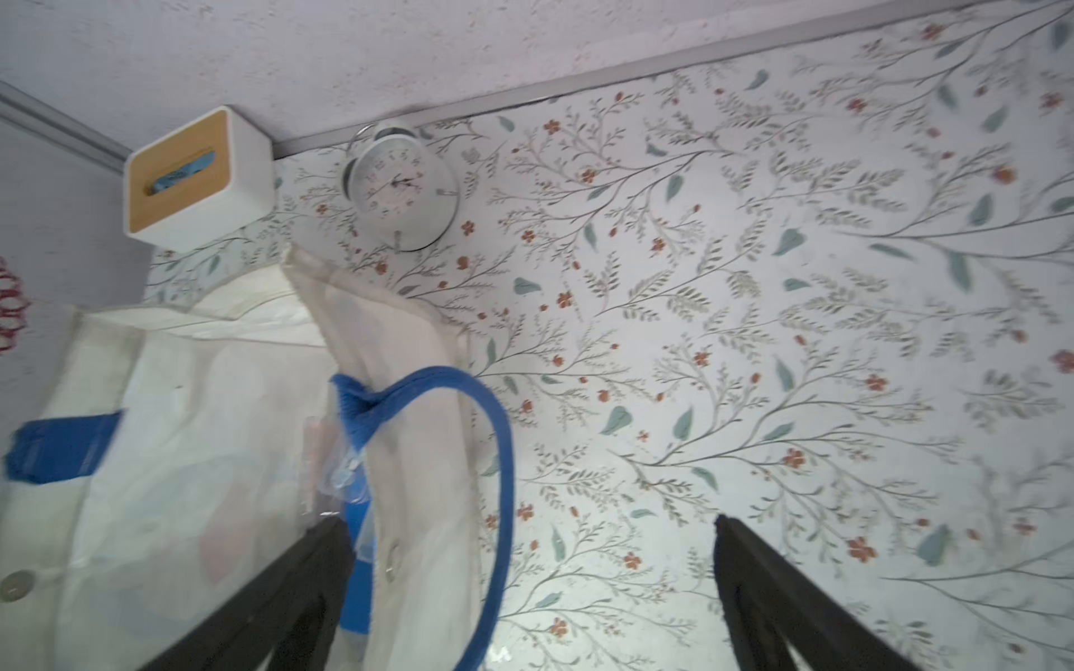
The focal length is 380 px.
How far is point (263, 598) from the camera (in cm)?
6.8
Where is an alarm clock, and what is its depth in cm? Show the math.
Position in the image: (401, 192)
Endpoints: (358, 151), (444, 232)
Apparent size = √((444 − 358)² + (232 − 151)²) = 118 px
Actual size ≈ 13.1 cm
Distance = focal length × actual size ÷ apparent size = 380 × 13.1 ÷ 118 = 42.2 cm
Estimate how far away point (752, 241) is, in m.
0.365
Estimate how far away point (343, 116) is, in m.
0.529
